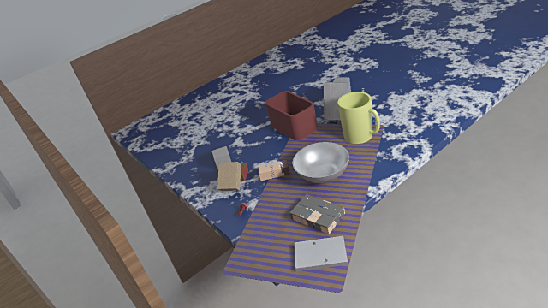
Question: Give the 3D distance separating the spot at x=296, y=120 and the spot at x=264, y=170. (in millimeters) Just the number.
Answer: 187

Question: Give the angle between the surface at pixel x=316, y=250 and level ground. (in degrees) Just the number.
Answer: 0

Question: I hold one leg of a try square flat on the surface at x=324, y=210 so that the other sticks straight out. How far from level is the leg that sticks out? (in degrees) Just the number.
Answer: 90

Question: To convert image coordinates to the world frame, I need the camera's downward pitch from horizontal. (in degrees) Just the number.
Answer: 36

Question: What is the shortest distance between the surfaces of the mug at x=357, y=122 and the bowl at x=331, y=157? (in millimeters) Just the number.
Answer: 68

